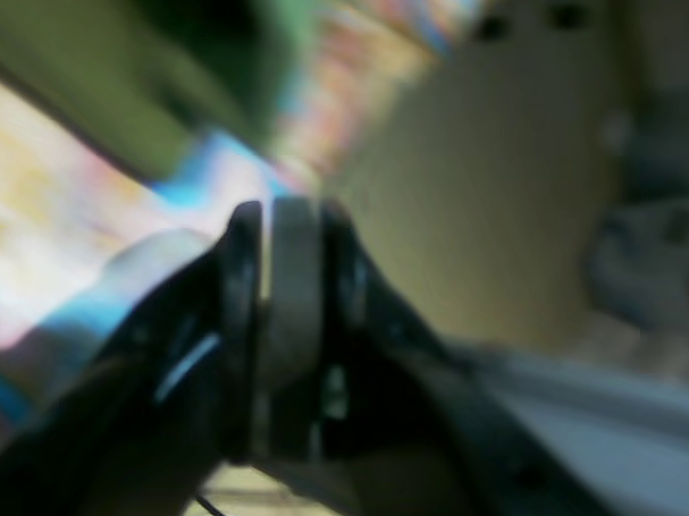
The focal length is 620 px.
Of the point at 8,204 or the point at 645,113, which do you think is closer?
the point at 8,204

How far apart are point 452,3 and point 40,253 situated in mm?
163

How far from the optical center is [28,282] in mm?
121

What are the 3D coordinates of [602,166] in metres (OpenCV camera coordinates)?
(0.815, -0.292, 2.070)

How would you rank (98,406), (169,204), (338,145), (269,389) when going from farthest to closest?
(338,145), (169,204), (269,389), (98,406)

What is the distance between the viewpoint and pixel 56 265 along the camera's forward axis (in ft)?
0.409

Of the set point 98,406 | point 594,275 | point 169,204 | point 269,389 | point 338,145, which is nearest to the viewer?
point 98,406

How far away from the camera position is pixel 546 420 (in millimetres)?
183

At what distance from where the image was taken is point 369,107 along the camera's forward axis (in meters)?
0.190

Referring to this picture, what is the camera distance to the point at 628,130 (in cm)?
216.6

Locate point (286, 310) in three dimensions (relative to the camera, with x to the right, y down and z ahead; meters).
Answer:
(-0.009, 0.008, 0.095)

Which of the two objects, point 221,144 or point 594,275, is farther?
point 594,275

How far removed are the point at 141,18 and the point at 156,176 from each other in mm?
34

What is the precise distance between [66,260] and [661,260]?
2212 mm

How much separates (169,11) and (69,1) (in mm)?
23

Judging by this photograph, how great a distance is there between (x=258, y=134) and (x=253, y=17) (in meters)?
0.028

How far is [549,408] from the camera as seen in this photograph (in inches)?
7.32

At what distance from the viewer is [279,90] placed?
152 millimetres

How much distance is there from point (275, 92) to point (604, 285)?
2.197m

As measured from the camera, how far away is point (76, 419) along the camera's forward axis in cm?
6.6

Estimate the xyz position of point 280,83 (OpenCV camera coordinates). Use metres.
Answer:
(-0.016, -0.043, 0.151)

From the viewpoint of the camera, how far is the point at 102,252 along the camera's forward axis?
0.132 m

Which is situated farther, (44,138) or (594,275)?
(594,275)
